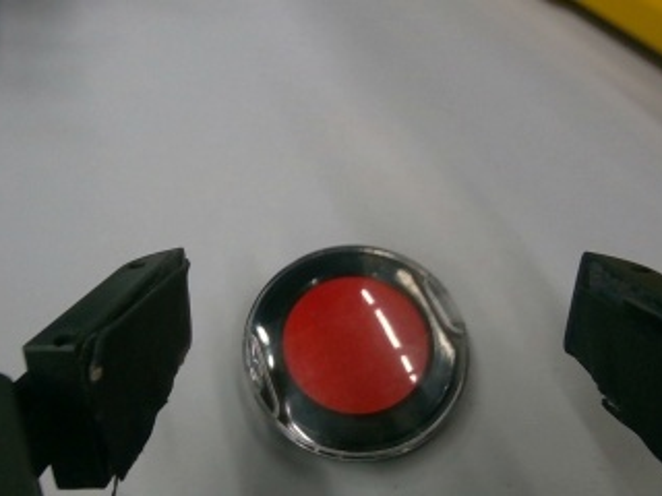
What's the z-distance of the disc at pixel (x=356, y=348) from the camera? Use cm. It's about 12.2 centimetres away.
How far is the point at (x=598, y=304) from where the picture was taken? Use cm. Its depth is about 8.0 centimetres.
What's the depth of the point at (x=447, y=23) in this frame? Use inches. It's roughly 9.2 inches from the lens.
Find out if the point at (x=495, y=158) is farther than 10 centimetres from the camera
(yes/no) Yes.
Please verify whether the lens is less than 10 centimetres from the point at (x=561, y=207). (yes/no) No.
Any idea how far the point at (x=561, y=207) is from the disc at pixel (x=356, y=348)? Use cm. The distance is about 9.5 centimetres.
